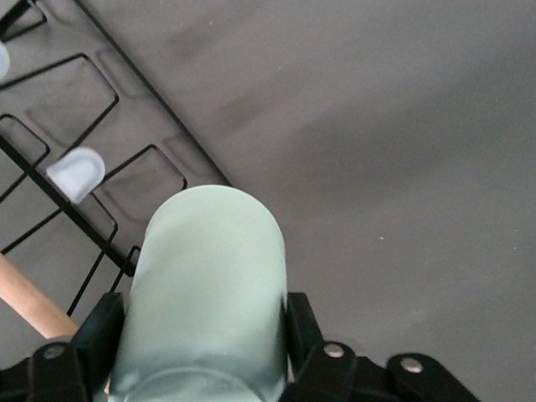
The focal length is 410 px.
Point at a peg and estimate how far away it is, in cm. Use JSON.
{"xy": [76, 172], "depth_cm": 18.7}
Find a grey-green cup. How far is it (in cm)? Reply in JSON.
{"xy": [202, 298], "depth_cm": 13.6}
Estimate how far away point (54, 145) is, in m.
0.343
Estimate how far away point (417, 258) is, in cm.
38.6
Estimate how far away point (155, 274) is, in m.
0.157
